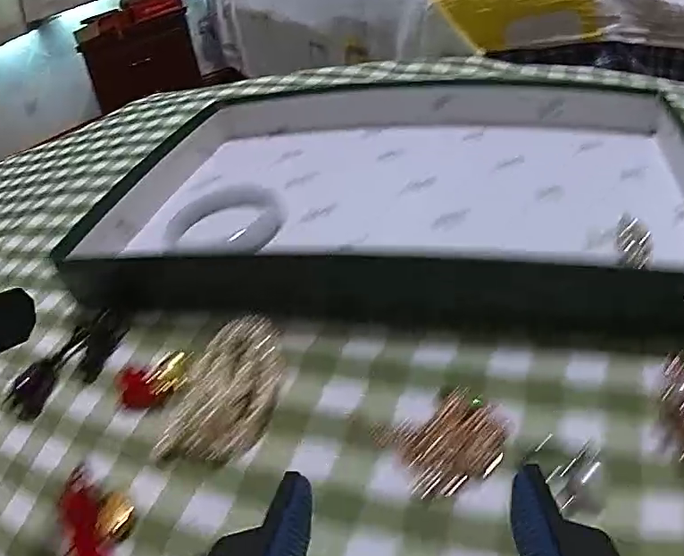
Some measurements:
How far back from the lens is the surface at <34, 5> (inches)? 74.8
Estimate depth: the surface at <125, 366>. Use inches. 9.4
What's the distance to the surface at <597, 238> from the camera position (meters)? 0.245
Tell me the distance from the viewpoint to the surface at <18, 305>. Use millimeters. 164
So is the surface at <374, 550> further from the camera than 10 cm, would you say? yes
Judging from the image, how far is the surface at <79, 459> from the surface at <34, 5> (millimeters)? 2474
